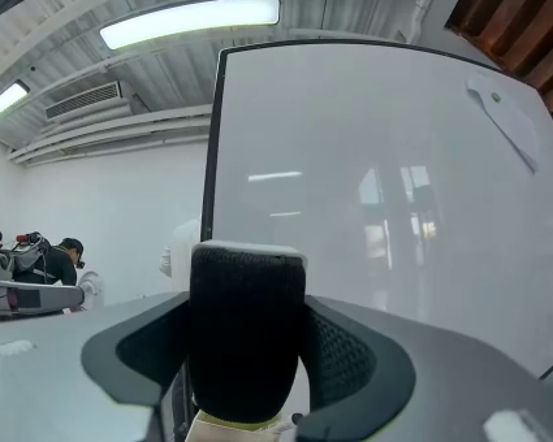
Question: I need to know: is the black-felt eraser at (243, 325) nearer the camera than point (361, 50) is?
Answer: yes

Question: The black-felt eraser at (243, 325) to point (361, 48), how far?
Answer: Just about 587 mm.

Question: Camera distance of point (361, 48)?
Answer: It's about 365 mm away.

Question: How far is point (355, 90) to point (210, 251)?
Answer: The distance is about 419 mm.

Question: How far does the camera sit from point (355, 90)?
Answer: About 340 mm.

